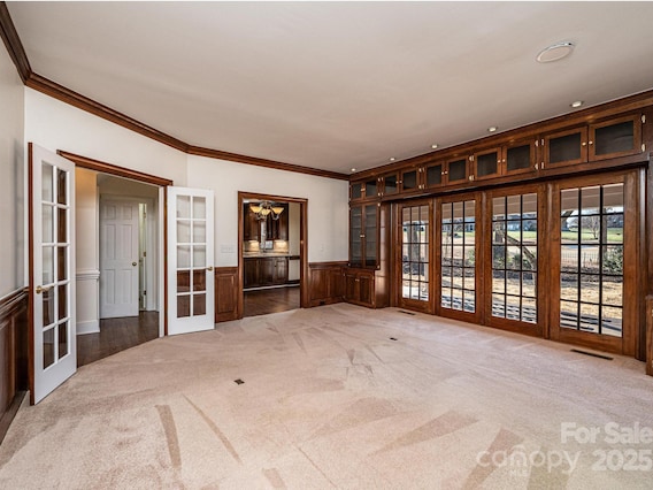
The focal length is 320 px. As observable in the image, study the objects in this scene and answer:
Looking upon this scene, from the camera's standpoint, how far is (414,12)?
2089 mm

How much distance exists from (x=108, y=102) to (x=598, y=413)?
5282 millimetres

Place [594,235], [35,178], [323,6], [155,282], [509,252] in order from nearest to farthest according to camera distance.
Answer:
[323,6] → [35,178] → [594,235] → [509,252] → [155,282]

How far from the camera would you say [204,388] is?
283cm

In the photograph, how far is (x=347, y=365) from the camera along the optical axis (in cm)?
341

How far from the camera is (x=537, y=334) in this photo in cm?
442

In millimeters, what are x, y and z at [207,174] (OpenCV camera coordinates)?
(-1935, -1143, 5068)

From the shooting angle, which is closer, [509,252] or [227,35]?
[227,35]

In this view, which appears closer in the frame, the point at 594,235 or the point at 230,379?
the point at 230,379

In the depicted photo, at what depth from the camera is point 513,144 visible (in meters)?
4.43

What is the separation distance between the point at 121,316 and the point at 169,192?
2.61 meters

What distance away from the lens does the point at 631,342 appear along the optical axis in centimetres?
373

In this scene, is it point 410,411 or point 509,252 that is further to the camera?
point 509,252

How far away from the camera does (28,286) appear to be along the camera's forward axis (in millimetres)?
2586

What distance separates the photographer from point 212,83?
117 inches

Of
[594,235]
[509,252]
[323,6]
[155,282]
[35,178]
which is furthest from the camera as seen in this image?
[155,282]

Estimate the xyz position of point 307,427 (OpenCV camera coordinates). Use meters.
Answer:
(-0.14, 1.31, 2.28)

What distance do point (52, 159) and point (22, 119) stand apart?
17.3 inches

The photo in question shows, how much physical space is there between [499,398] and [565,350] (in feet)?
6.04

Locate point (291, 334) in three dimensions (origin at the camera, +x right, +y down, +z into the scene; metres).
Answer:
(-0.51, 1.28, 4.55)

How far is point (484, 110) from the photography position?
146 inches

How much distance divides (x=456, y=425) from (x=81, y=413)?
2.84m

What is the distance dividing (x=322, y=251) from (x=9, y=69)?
5.12m
